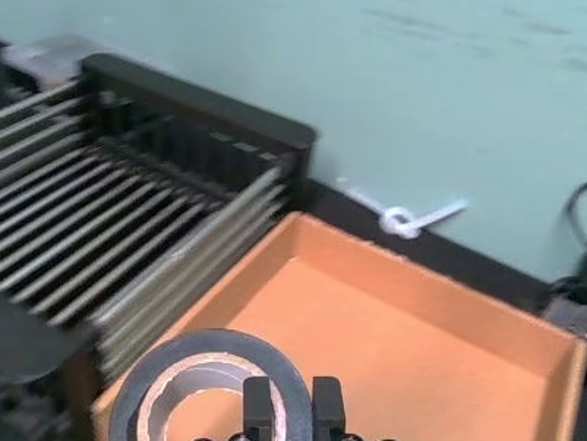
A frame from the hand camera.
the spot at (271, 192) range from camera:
38.9 centimeters
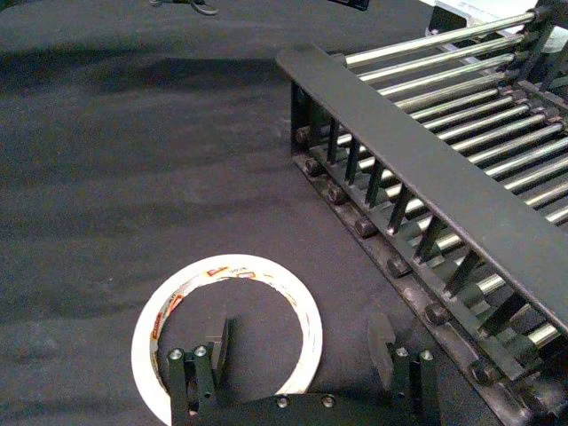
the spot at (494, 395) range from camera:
15.6 centimeters
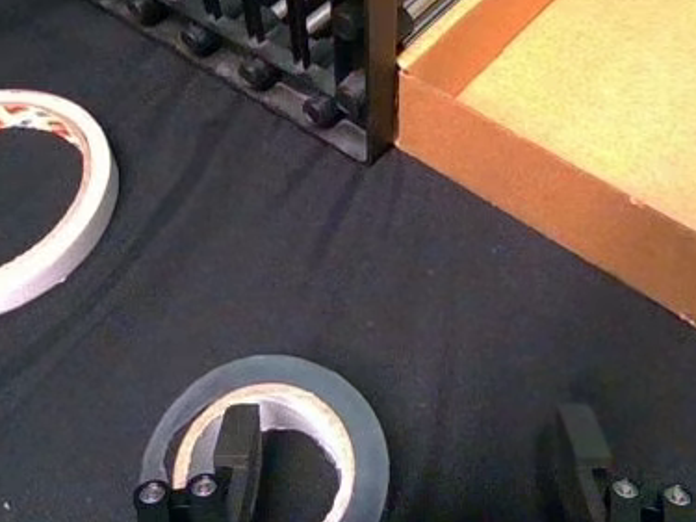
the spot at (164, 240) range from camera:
24.7 centimeters
